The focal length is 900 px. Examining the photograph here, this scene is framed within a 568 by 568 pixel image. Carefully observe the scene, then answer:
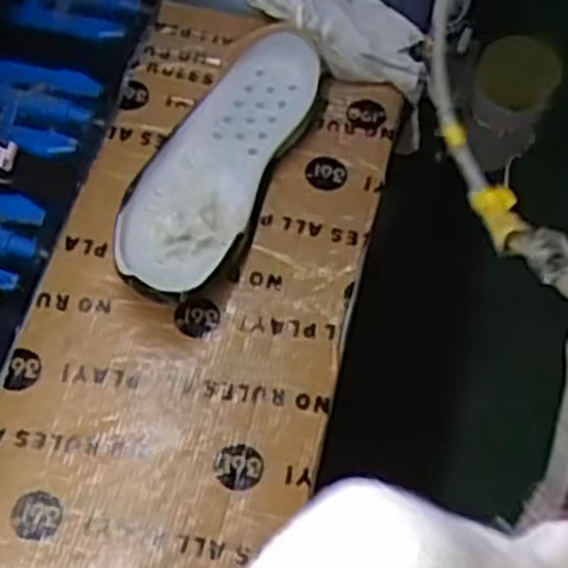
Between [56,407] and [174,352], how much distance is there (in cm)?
9.4

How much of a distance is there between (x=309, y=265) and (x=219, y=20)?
0.811 feet

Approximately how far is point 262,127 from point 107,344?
21.8 centimetres

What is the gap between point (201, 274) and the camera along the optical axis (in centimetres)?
66.2

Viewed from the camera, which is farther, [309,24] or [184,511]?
[309,24]

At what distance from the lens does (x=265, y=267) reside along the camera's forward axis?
692 millimetres

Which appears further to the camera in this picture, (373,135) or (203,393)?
(373,135)

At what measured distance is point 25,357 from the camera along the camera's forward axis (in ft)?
2.08

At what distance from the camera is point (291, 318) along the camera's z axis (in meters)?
0.67

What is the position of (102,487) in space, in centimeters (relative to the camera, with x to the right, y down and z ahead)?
(-12.3, 13.9, 60.1)

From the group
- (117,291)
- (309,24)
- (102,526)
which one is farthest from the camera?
(309,24)

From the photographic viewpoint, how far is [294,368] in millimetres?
659

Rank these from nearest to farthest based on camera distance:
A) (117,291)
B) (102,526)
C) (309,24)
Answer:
1. (102,526)
2. (117,291)
3. (309,24)

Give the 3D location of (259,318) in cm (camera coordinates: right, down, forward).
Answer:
(-1.8, 2.6, 67.2)

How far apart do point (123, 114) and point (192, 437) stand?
286 mm

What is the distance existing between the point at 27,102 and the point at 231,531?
0.41m

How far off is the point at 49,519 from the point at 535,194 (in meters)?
0.64

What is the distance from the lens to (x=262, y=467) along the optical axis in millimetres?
624

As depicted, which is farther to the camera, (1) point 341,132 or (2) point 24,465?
(1) point 341,132

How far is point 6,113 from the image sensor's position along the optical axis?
76.9 centimetres

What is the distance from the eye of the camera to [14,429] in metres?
0.61

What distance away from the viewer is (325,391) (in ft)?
2.14

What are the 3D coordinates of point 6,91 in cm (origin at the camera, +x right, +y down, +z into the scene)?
(-24.5, -17.0, 77.5)
